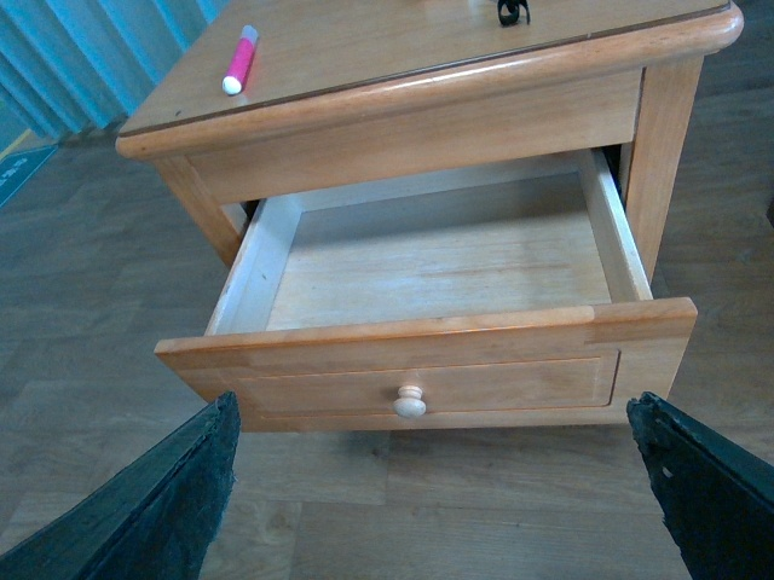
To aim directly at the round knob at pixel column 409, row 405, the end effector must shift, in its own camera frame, down.
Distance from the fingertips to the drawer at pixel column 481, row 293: 365 mm.
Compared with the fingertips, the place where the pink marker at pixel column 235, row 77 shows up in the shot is higher.
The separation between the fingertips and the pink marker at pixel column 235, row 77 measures 382 mm.
